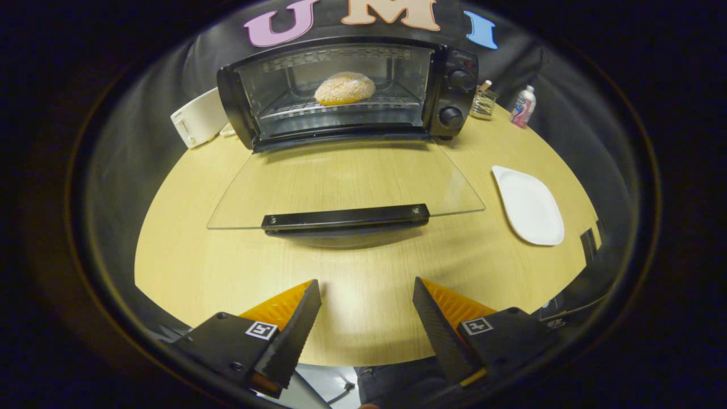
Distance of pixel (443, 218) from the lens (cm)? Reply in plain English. Pixel (443, 218) lies at roughly 19.3 centimetres from the camera.
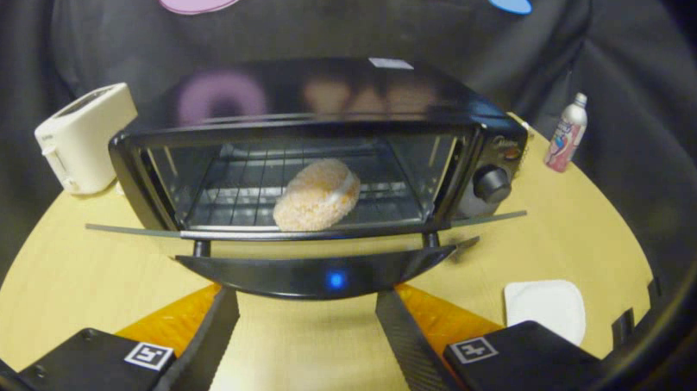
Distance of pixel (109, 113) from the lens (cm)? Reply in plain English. Pixel (109, 113) lies at roughly 34.9 centimetres from the camera.
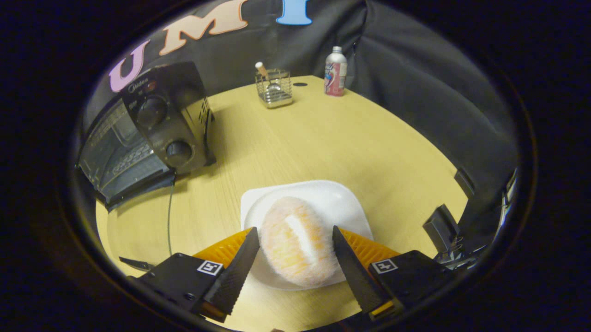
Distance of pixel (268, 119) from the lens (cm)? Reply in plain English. Pixel (268, 119) lies at roughly 30.9 centimetres from the camera.
